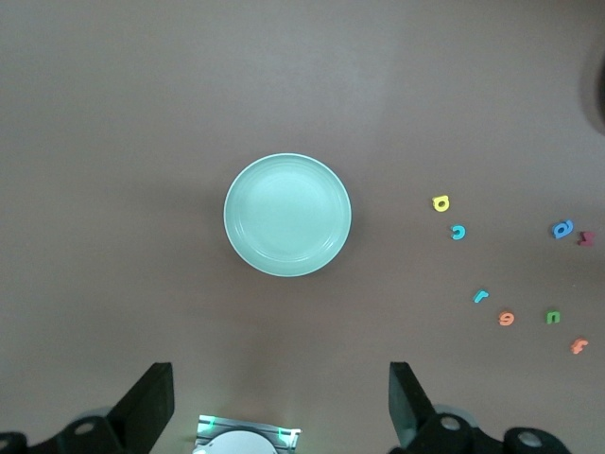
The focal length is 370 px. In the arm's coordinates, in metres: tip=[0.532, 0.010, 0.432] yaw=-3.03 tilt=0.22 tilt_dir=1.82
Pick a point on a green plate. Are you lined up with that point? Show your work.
Green plate: at (288, 214)
Going straight down, the gripper lands at: (289, 187)
Error right in the image ≈ -0.003 m
Error up in the image ≈ -0.044 m
Image right, in the arm's axes = (cos(yaw), sin(yaw)) = (cos(-3.03), sin(-3.03)) = (-0.994, -0.111)
Image up, in the arm's axes = (-sin(yaw), cos(yaw)) = (0.111, -0.994)
Move = error right × image right + error up × image up = -0.003 × (-0.994, -0.111) + (-0.044) × (0.111, -0.994) = (-0.002, 0.044) m
New position = tip + move = (0.532, 0.010) + (-0.002, 0.044) = (0.530, 0.054) m
Distance to move = √((-0.002)² + 0.044²) = 0.044 m
Lined up (within 0.02 m)? 0.044 ≥ 0.02, so no
